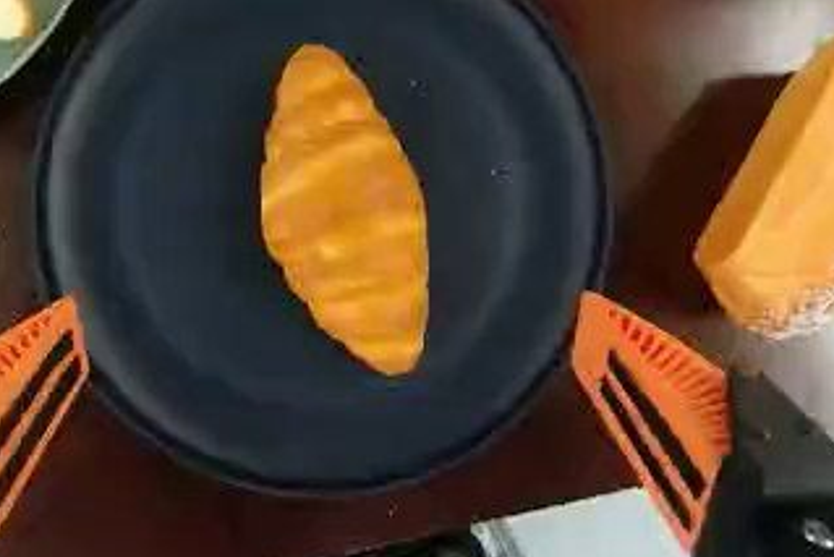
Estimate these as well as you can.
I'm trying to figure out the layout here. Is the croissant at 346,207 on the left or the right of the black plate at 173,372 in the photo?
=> right
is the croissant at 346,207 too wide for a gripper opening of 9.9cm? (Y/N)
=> N
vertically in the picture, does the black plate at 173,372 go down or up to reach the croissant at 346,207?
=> up
